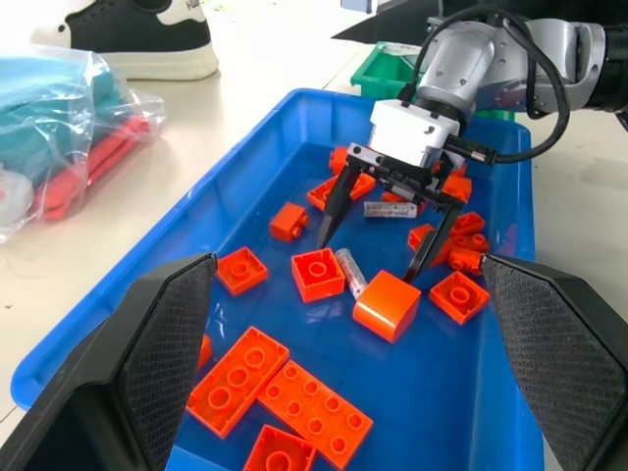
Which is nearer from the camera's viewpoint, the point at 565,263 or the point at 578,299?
the point at 578,299

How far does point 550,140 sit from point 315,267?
177mm

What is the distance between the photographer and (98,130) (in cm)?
36.8

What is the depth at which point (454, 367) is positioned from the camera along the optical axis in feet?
0.77

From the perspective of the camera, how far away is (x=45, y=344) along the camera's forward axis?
0.619ft

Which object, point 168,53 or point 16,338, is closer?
point 16,338

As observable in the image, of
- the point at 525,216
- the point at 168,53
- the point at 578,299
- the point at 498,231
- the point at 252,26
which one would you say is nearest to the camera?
the point at 578,299

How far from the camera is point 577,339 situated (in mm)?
67

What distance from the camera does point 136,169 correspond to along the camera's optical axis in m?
0.41

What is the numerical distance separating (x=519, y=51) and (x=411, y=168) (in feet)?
0.37

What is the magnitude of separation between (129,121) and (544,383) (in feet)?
1.38

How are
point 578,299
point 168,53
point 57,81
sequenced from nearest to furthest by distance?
point 578,299 < point 57,81 < point 168,53

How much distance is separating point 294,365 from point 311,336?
0.03 m

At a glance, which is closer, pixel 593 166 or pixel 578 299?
pixel 578 299

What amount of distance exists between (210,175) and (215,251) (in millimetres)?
59

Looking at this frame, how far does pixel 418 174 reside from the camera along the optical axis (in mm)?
255

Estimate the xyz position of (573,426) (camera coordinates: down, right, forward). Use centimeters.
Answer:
(3.4, 4.7, 6.7)

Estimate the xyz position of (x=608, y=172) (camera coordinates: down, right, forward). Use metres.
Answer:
(-0.067, 0.311, 0.397)

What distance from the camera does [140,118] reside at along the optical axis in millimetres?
405

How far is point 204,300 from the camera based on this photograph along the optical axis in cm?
9.4

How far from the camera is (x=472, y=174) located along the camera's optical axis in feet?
1.21

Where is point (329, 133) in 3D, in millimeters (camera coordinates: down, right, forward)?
(-108, 20, 406)

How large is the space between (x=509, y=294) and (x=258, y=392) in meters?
0.16
